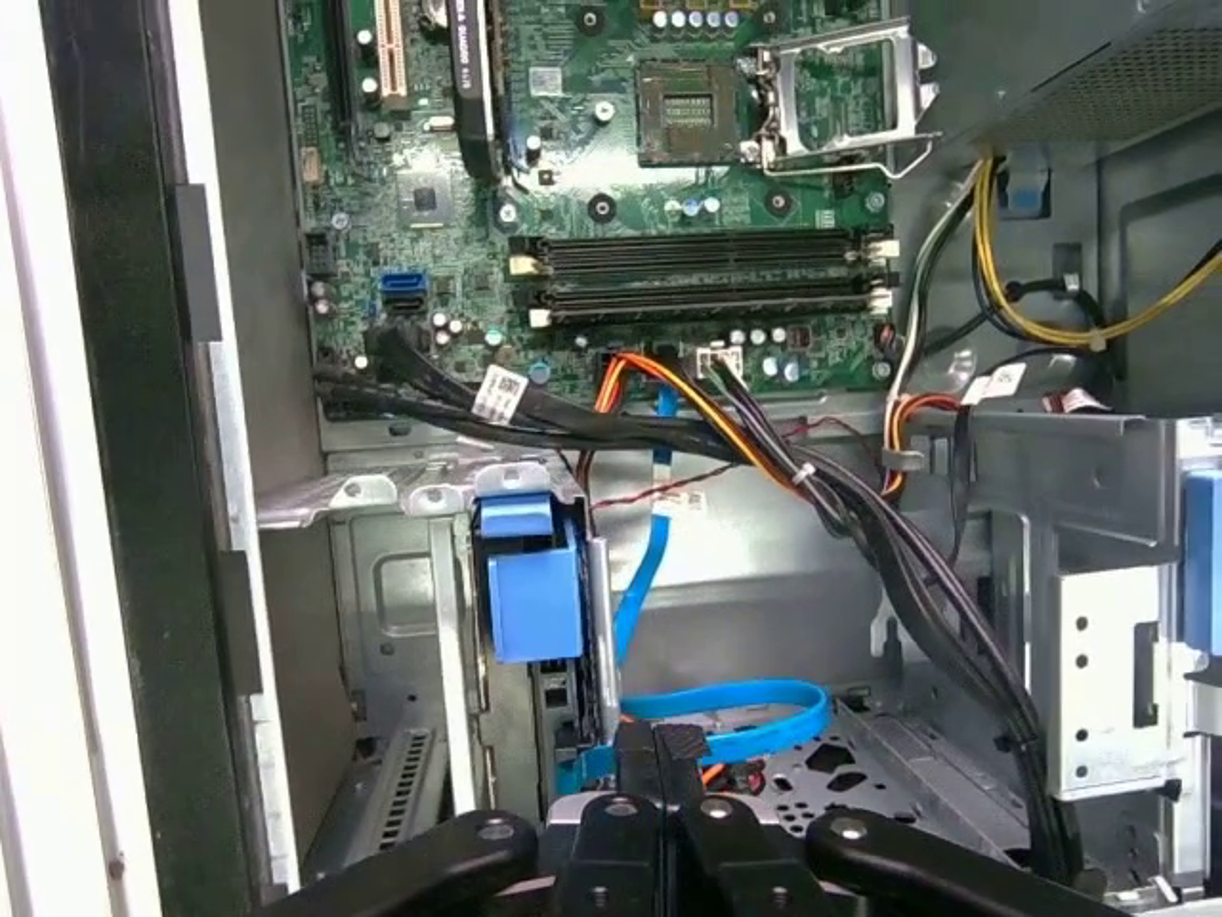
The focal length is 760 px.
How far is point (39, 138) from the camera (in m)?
0.143
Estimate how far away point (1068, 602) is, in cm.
19.1
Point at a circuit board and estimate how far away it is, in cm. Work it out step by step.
Pixel: (625, 104)
Edges: (302, 201), (886, 201)
Apparent size = 886 - 302 = 584 px
Real size ≈ 24.3 cm
Depth = focal length · real size / apparent size = 760 · 24.3 / 584 = 31.6 cm
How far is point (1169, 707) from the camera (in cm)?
19.9
